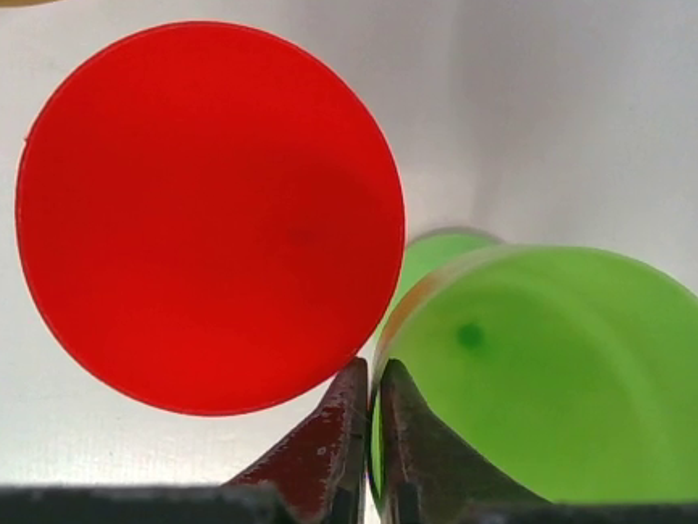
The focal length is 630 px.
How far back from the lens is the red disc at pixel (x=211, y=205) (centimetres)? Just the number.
13.6
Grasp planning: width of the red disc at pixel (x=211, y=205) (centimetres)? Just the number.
8.3
